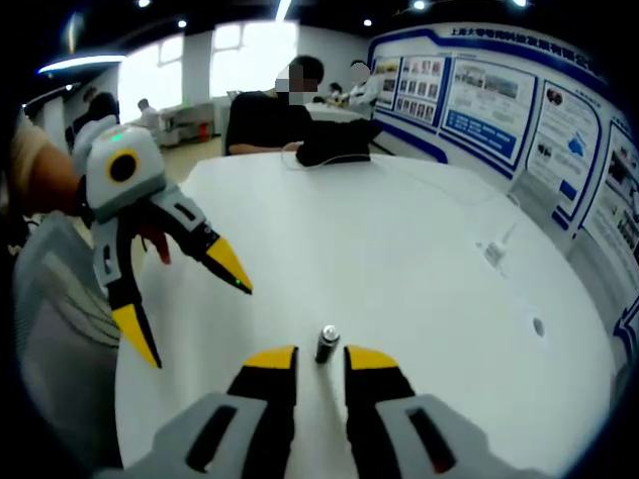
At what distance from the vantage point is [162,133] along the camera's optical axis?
296.6 centimetres

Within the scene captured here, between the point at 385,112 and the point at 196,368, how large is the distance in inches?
161.93

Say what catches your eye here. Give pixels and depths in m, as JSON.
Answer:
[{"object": "spring", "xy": [326, 344], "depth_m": 0.141}]

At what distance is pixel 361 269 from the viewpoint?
0.269m

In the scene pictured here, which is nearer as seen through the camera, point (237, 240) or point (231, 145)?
point (237, 240)

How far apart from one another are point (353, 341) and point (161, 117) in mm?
4790

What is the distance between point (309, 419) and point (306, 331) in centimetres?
8.9

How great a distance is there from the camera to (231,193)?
39.5cm

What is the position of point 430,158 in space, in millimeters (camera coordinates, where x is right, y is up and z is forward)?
(1494, 1118, 2462)

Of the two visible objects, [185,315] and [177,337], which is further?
[185,315]

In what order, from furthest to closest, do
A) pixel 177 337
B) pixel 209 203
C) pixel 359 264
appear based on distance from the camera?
pixel 209 203 > pixel 359 264 > pixel 177 337

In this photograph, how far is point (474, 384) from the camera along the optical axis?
0.474ft

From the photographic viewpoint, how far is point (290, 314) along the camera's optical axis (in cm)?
21.1

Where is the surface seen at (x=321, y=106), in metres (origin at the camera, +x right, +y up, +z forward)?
(0.014, 1.585, 2.183)

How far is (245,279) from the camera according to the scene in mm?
149

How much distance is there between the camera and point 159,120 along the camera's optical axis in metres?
2.746

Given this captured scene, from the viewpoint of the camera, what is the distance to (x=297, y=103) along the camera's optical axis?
96.1cm

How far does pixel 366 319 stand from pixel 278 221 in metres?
0.202
